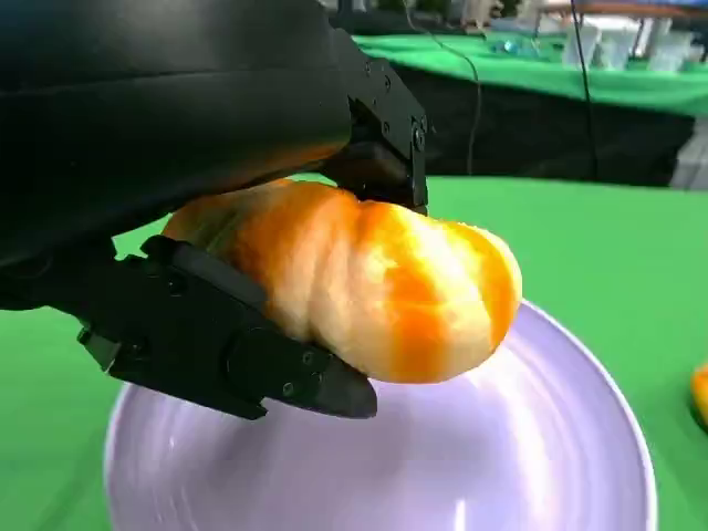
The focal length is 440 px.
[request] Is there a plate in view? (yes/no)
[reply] Yes.
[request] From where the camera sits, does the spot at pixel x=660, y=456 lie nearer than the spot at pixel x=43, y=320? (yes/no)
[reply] Yes.
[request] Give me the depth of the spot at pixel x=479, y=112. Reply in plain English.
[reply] The spot at pixel x=479, y=112 has a depth from the camera of 0.717 m.
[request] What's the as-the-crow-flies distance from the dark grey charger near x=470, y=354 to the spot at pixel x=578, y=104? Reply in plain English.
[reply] I can't spot any dark grey charger.
